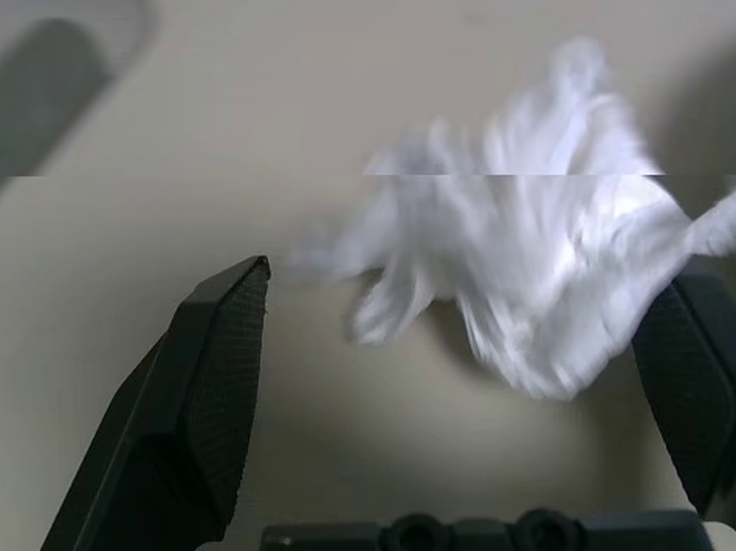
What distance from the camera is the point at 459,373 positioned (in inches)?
5.01

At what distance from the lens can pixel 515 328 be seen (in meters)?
0.11

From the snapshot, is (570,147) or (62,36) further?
(62,36)

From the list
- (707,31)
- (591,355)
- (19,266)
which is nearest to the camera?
(591,355)

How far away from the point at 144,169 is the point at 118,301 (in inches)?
1.48

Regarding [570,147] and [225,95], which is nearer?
[570,147]

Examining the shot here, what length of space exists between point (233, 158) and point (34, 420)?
2.92 inches

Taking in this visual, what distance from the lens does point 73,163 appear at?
15.7 centimetres

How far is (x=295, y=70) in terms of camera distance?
174 millimetres

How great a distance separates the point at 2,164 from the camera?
0.513ft

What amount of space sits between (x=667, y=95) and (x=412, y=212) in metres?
0.09

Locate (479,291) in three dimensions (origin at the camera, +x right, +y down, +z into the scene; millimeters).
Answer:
(21, 3, 116)

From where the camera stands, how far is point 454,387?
126 millimetres

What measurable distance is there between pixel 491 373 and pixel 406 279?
0.03 metres

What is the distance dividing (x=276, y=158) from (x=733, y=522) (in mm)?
122

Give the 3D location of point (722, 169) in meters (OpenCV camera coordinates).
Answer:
(0.092, -0.028, 0.153)

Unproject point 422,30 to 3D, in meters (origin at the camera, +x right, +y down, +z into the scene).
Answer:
(0.017, -0.075, 0.182)

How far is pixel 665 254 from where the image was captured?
0.10 meters

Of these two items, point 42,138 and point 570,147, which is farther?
point 42,138

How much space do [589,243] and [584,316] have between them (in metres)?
0.01

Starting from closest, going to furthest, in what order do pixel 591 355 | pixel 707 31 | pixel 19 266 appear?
pixel 591 355, pixel 19 266, pixel 707 31

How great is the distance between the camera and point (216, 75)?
173 millimetres

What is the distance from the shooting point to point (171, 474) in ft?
0.28
